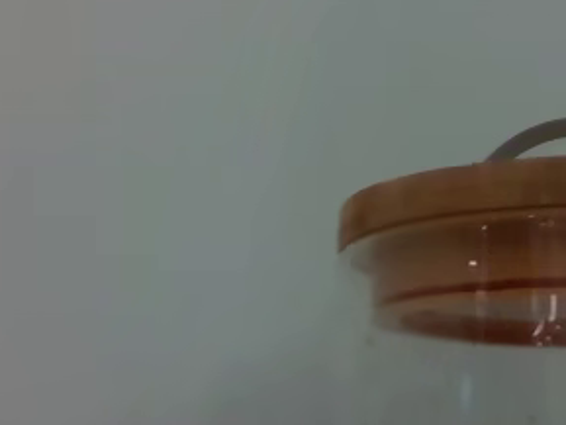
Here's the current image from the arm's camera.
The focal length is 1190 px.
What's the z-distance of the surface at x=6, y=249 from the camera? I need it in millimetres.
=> 440 mm
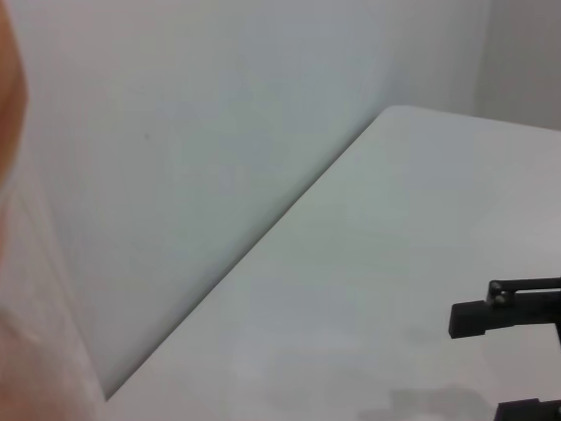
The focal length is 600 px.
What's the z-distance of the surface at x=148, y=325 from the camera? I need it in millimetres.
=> 442 mm
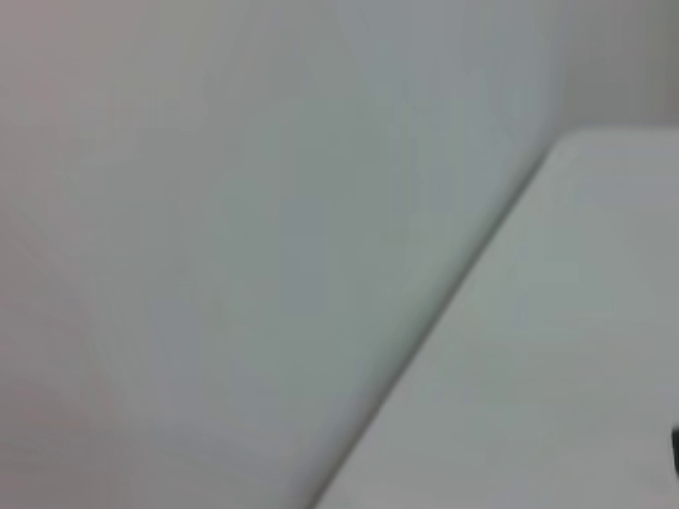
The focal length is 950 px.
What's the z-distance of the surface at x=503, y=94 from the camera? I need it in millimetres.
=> 674 mm
